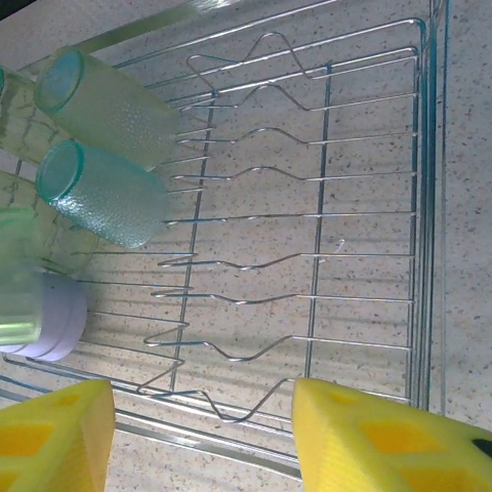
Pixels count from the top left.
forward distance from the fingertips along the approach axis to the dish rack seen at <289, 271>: 9 in
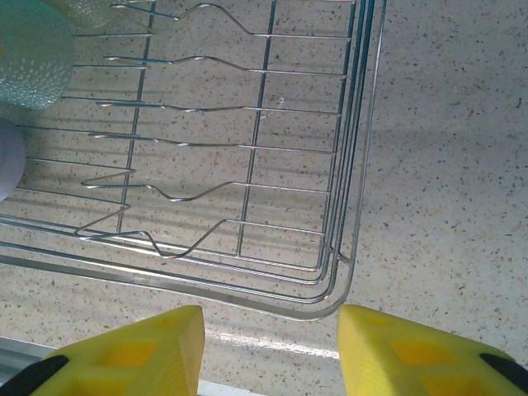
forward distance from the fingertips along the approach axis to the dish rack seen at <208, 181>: 8 in
